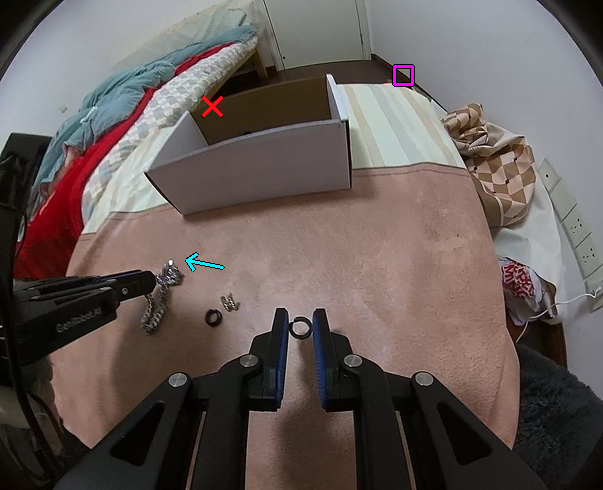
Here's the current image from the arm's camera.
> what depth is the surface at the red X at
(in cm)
22.4 centimeters
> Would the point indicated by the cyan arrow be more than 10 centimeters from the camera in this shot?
Yes
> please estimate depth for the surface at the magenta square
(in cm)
116.6 centimeters
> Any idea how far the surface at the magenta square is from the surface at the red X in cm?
168.8 centimeters
